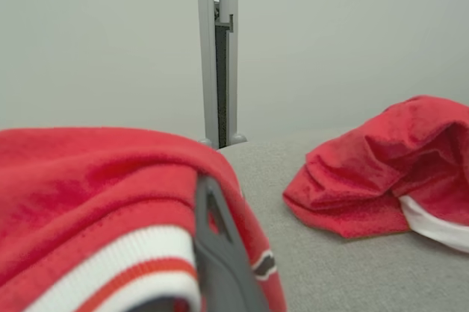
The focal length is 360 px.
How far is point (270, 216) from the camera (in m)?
0.364
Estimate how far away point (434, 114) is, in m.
0.269
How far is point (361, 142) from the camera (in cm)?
29.6
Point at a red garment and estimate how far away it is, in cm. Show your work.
Location: (427, 159)
Edge pixels: (415, 230), (431, 97)
Size in pixels = sqrt((431 - 415)**2 + (230 - 97)**2) = 134 px
Real size ~ 10.8 cm
Depth = focal length * real size / size in pixels = 360 * 10.8 / 134 = 29.0 cm
